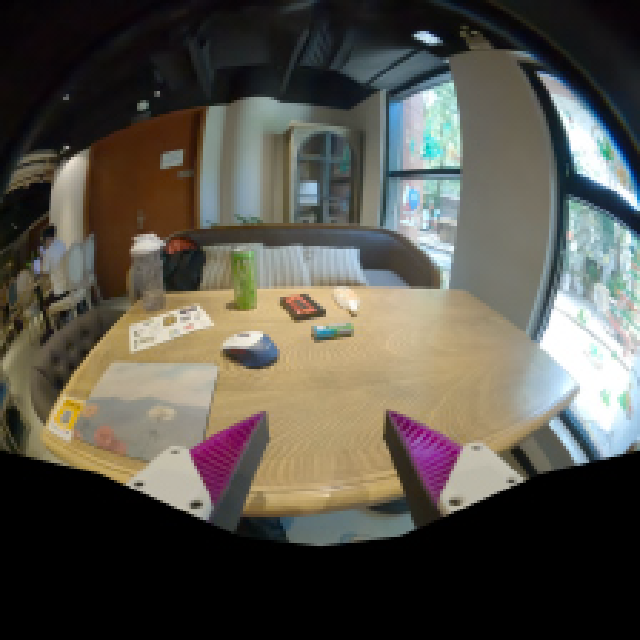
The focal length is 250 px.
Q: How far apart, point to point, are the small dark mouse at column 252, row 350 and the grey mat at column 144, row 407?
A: 21.3 cm
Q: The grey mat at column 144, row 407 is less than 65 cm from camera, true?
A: yes
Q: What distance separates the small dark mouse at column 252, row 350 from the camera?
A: 40.9 cm
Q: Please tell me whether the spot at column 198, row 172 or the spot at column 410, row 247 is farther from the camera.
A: the spot at column 198, row 172
